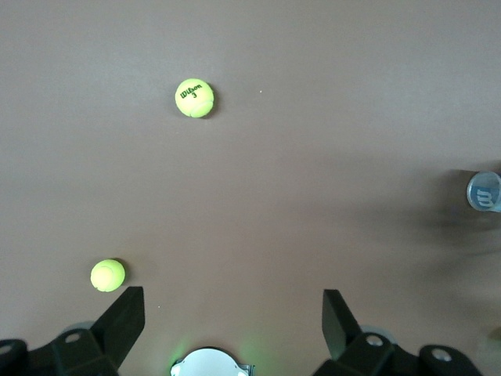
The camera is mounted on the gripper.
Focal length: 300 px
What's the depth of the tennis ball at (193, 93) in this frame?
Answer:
52.7 centimeters
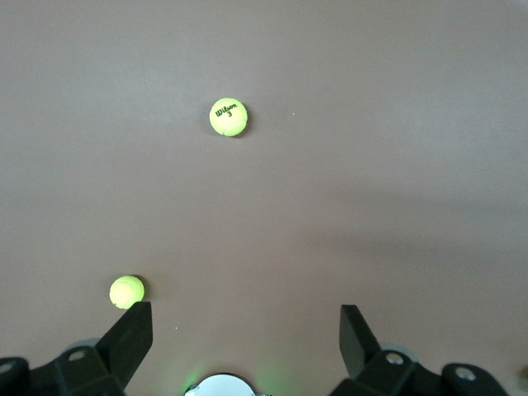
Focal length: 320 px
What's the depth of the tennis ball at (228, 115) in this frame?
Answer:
56.4 centimeters
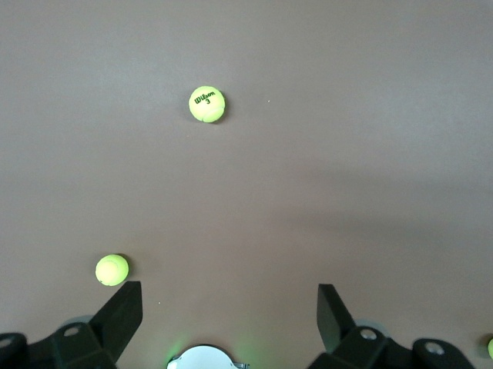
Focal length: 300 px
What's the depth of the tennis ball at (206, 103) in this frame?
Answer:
55.4 centimeters
